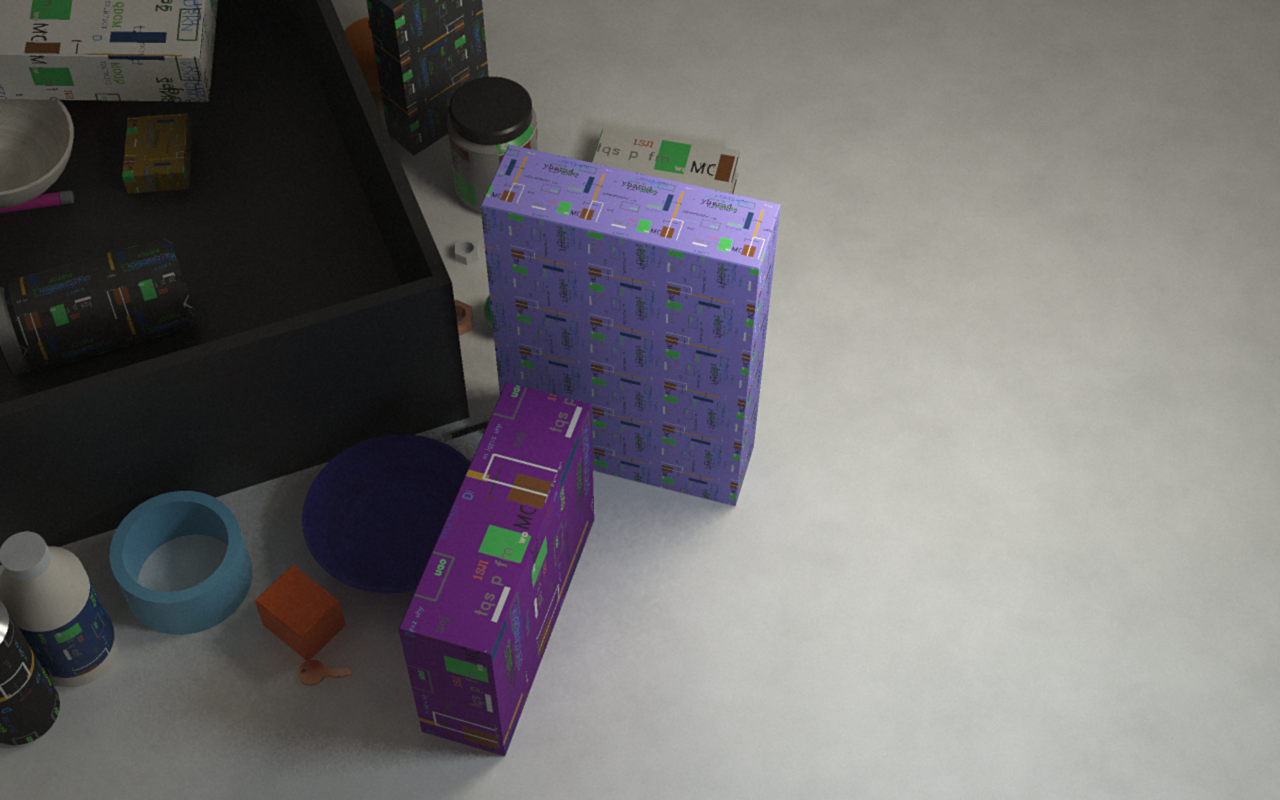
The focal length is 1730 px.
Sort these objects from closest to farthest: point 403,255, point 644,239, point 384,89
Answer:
point 644,239 → point 403,255 → point 384,89

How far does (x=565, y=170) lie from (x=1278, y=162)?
738 mm

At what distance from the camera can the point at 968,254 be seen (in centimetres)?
148.0

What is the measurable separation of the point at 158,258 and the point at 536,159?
0.384 m

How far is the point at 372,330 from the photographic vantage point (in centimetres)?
124.8

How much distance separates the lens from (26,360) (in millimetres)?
1359

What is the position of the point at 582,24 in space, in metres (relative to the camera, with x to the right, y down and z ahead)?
(-0.054, -0.355, 1.639)

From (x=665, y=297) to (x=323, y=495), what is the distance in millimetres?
331

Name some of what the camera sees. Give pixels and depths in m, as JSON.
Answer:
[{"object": "box", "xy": [157, 153], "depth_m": 1.506}]

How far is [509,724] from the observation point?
3.932ft

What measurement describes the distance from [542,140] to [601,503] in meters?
0.386

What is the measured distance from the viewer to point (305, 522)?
1.280 metres

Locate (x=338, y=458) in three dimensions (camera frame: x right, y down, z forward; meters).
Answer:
(-0.228, 0.044, 1.312)

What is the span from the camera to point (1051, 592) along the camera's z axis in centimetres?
129.2

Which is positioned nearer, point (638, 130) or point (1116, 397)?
point (1116, 397)

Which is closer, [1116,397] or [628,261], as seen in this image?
[628,261]

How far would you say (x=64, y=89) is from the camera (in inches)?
57.80

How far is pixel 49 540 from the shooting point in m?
1.297
